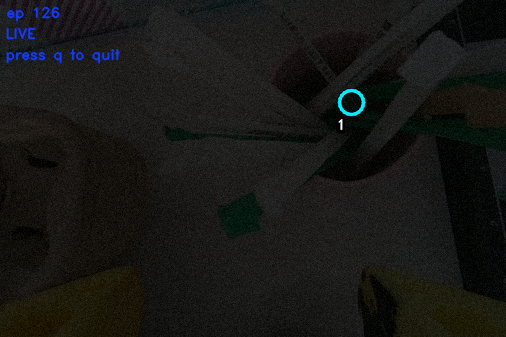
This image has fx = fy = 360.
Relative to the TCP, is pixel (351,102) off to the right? yes
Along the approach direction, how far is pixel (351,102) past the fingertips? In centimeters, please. Estimated 17.0 centimetres.
